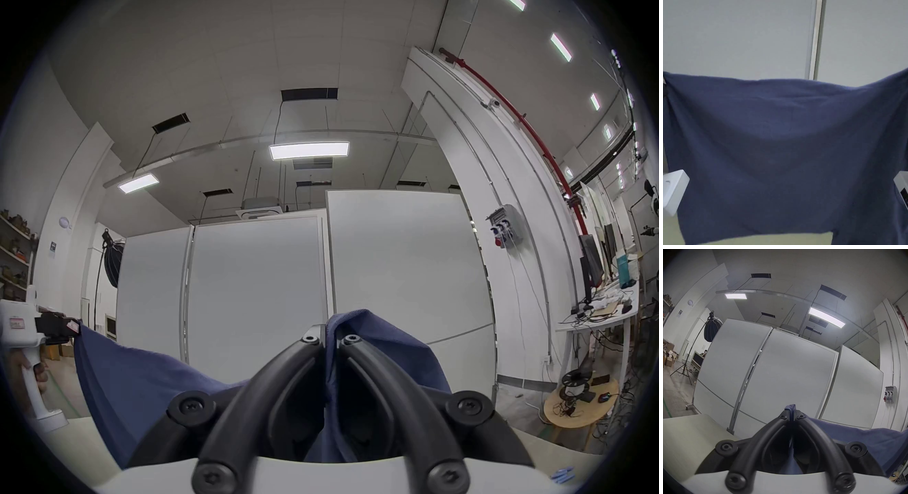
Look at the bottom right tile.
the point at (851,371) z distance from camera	110.6 cm
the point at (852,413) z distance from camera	99.9 cm
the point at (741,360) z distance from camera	115.5 cm
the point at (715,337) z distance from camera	123.9 cm
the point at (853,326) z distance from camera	288.2 cm
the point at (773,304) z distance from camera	490.0 cm
